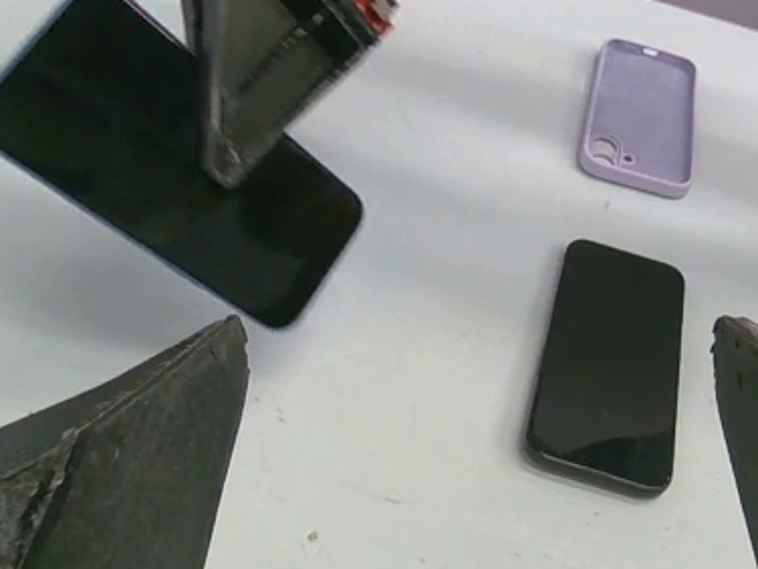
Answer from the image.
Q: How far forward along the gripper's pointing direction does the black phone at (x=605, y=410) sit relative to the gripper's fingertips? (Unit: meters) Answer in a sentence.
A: In the pointing direction, the distance still to close between the jaws and the black phone at (x=605, y=410) is 0.096 m.
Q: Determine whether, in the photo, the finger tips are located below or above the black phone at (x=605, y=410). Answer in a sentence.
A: In the photo, the finger tips are above the black phone at (x=605, y=410).
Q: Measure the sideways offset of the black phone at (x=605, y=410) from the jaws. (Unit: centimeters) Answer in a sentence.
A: Relative to the jaws, the side-to-side position of the black phone at (x=605, y=410) is 5.9 cm right.
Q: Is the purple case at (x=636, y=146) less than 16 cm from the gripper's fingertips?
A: Nope.
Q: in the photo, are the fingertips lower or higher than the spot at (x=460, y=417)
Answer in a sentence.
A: The fingertips are higher in the photo.
